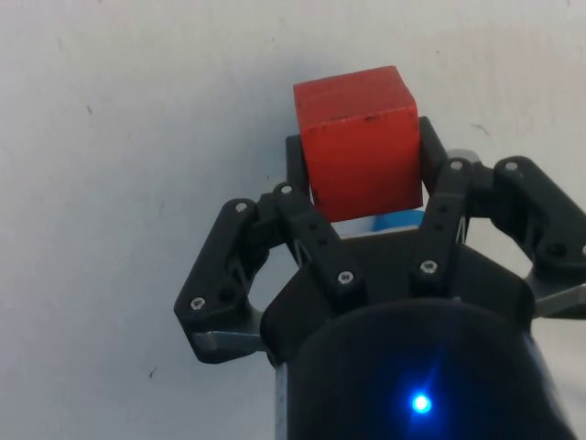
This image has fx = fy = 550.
[request] checking depth order, pixel column 84, row 201 or pixel column 52, row 403 nearer the camera?
[reply] pixel column 84, row 201
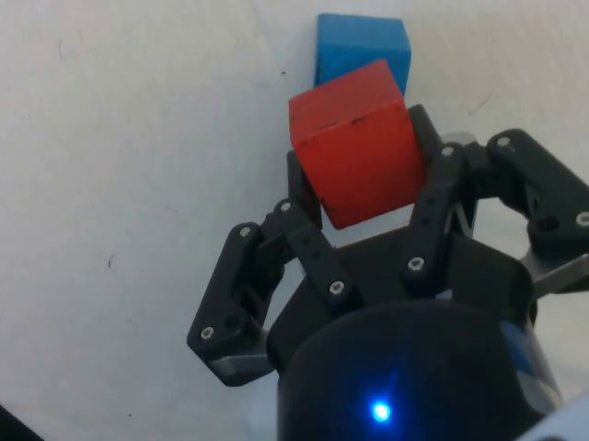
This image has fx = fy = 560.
[request] checking depth order, pixel column 23, row 371 or pixel column 156, row 219 nearer the camera?
[reply] pixel column 156, row 219
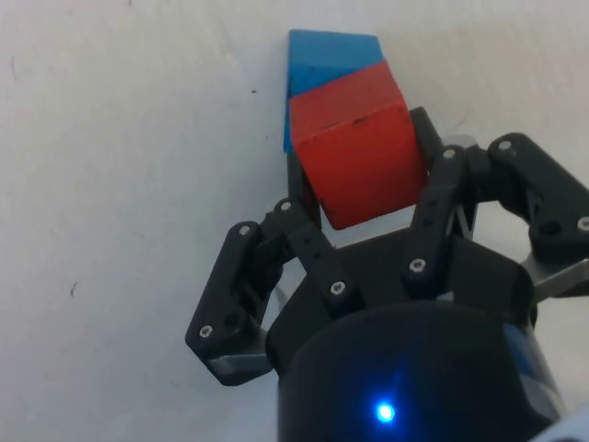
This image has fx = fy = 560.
[request] checking depth order, the red cube at column 354, row 151 or the blue cube at column 327, row 52 nearer the camera?
[reply] the red cube
